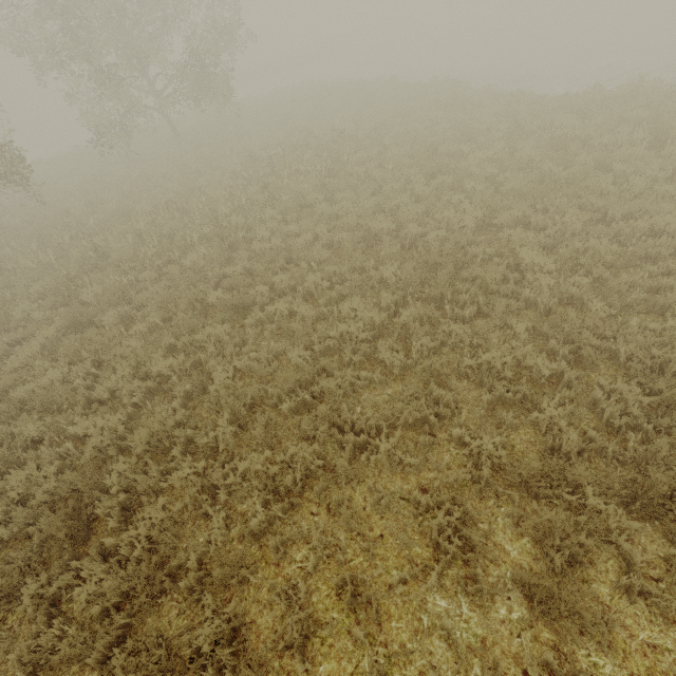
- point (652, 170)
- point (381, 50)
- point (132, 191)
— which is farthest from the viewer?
point (381, 50)

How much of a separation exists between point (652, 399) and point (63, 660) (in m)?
6.93

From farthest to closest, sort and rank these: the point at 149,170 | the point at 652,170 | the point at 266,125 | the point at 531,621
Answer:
the point at 266,125 > the point at 149,170 > the point at 652,170 > the point at 531,621

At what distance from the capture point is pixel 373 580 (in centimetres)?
371

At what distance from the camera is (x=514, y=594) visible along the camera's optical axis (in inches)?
126

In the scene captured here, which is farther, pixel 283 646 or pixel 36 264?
pixel 36 264

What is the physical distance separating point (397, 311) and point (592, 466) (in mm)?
3802

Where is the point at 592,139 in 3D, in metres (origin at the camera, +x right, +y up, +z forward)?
(7.60, 5.92, 10.11)

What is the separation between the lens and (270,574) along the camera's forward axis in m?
3.94

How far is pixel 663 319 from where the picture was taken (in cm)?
518

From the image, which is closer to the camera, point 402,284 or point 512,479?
point 512,479

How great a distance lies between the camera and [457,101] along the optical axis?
1478 cm

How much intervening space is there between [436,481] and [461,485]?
1.27ft

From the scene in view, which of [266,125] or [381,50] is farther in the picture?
[381,50]

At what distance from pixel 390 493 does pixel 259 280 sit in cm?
540

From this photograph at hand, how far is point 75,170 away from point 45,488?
23.2 metres

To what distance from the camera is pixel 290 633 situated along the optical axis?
3.34 m

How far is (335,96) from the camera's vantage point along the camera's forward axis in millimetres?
22516

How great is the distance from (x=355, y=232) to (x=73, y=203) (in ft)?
49.7

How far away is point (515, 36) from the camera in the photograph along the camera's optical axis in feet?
97.5

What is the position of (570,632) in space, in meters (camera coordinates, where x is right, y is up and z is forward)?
(1.94, -2.45, 2.82)

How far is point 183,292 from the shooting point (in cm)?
787
